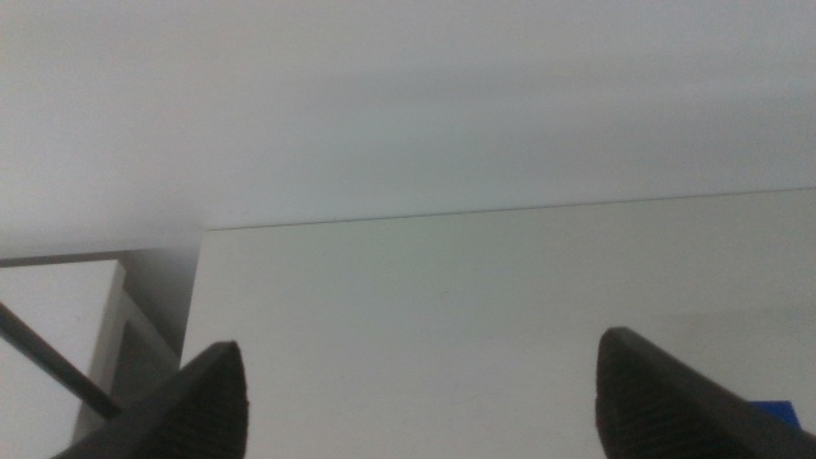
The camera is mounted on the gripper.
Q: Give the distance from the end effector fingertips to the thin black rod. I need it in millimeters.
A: 436 millimeters.
